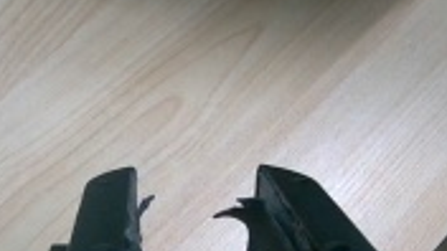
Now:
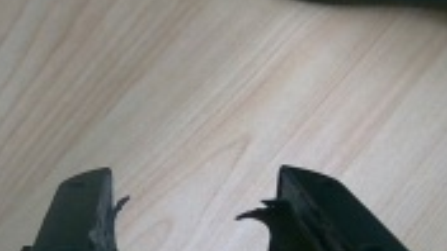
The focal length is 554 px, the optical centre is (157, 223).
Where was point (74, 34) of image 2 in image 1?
out of view
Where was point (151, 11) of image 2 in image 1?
out of view
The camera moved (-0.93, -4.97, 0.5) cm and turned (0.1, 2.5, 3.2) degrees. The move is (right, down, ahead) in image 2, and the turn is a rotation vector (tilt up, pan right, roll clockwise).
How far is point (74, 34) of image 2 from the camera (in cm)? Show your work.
Match in image 1: out of view, so can't triangulate
Depth by eye: about 21.9 cm
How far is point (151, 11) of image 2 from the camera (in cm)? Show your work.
Match in image 1: out of view, so can't triangulate
Depth by eye: about 22.6 cm
